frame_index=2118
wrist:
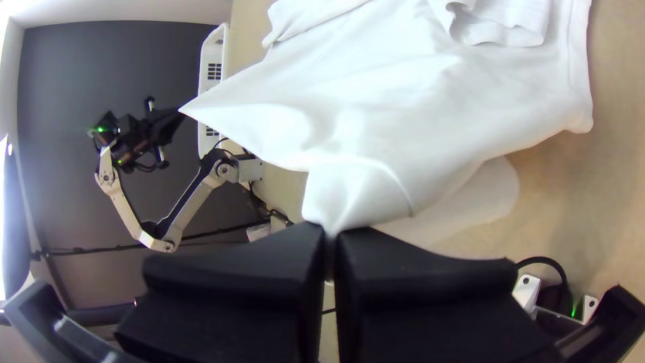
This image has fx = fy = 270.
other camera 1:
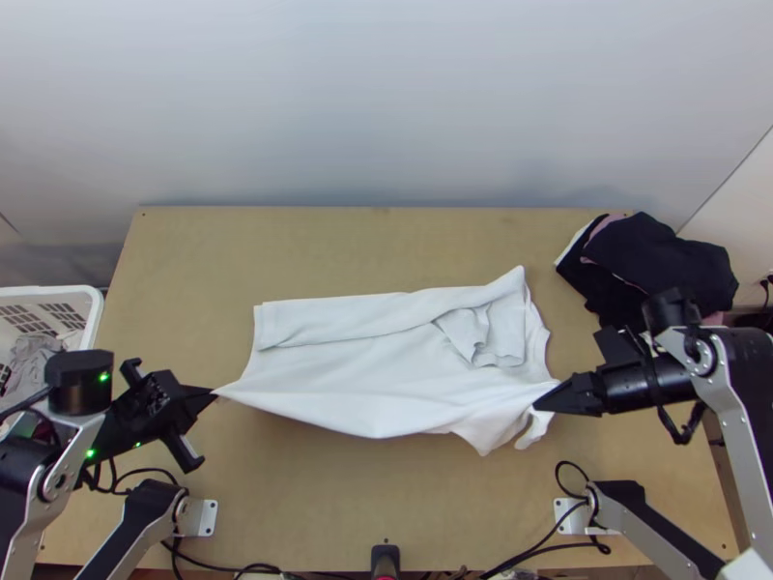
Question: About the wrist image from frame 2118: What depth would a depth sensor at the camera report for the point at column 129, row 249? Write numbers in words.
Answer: One thousand two hundred eleven millimetres

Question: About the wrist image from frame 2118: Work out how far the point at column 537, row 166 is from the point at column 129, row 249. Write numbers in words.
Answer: One thousand seven hundred thirty millimetres

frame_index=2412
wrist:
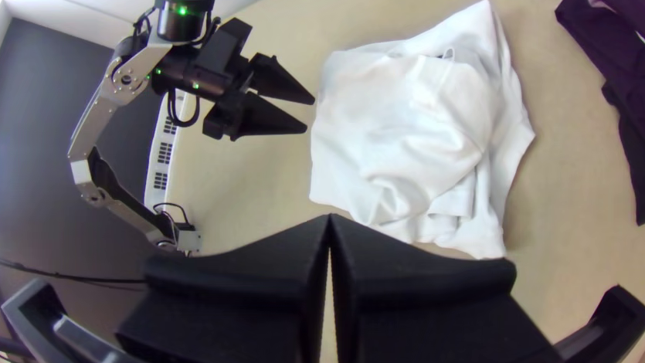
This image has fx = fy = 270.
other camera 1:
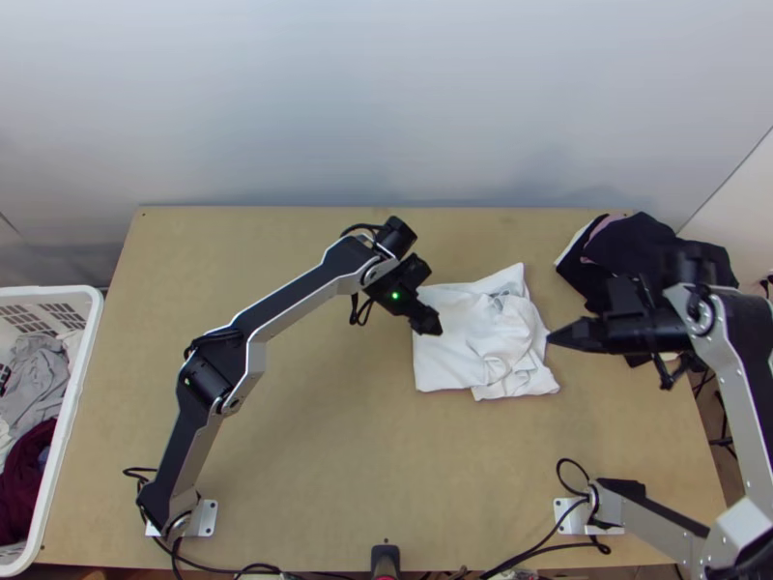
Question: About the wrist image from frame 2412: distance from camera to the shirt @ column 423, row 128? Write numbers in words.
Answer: Two hundred sixty-three millimetres

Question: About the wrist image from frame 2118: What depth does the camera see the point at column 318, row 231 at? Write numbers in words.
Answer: Eighty-five millimetres

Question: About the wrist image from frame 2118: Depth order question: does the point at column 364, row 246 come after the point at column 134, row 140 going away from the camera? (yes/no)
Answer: No

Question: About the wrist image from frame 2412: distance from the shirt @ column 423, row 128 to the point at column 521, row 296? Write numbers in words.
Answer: Two hundred twenty millimetres

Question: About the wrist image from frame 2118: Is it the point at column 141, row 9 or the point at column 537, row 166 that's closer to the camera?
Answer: The point at column 537, row 166

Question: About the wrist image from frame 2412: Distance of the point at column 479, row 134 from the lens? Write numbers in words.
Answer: Two hundred thirty-one millimetres

